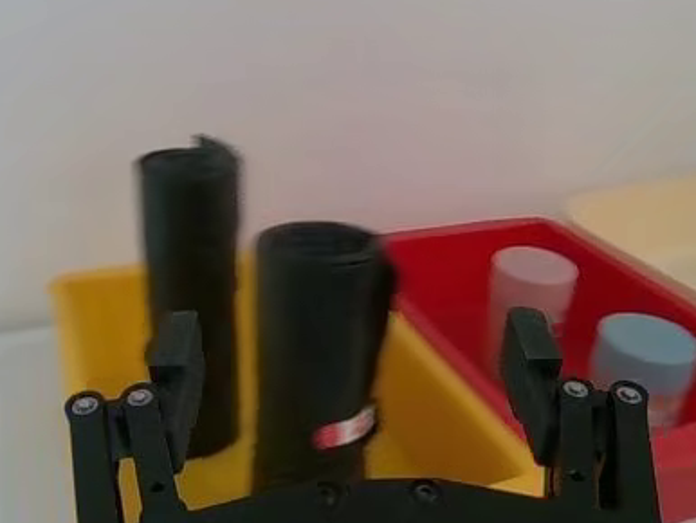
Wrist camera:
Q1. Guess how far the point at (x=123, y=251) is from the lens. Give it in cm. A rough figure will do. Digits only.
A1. 47

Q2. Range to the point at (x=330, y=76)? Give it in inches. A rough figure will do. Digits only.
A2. 20

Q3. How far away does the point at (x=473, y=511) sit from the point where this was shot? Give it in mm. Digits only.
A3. 119

